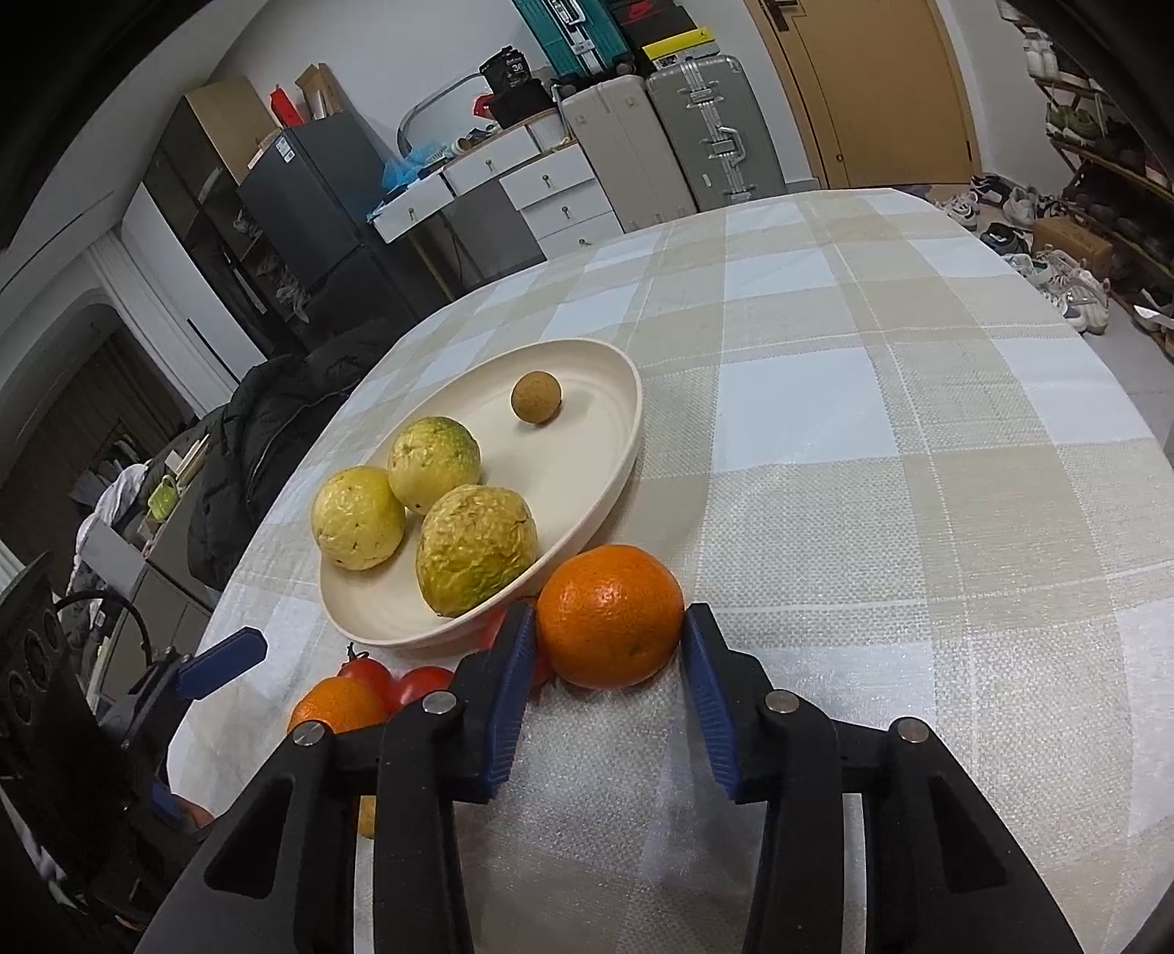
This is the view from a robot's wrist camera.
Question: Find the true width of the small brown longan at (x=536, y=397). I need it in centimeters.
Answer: That'd be about 2.8 cm.

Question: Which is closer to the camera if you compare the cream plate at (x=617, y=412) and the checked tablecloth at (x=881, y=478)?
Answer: Going with the checked tablecloth.

